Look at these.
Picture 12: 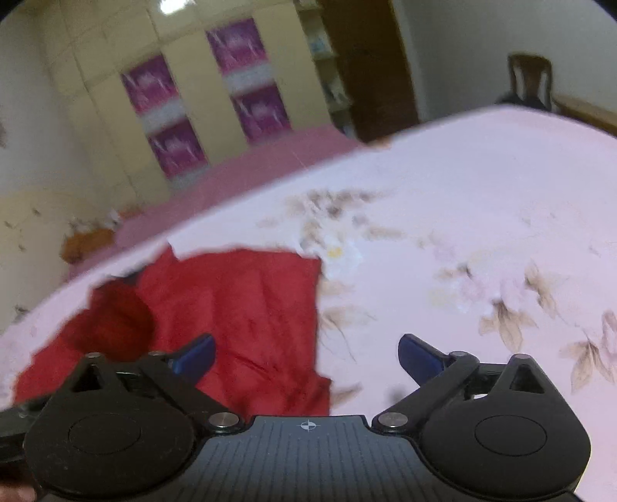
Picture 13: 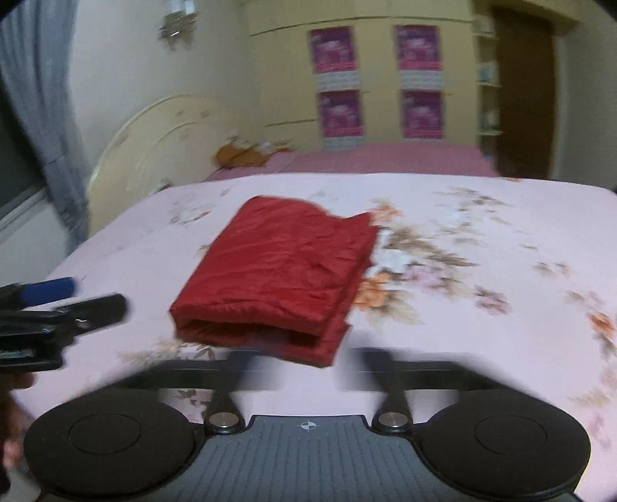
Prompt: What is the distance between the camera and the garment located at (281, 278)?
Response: 0.3 meters

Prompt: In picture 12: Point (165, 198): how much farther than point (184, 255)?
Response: 1.8 meters

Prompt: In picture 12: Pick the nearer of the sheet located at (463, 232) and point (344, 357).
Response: Point (344, 357)

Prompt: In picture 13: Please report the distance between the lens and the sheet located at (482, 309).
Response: 0.3 meters

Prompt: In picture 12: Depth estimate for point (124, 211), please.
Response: 2.1 meters

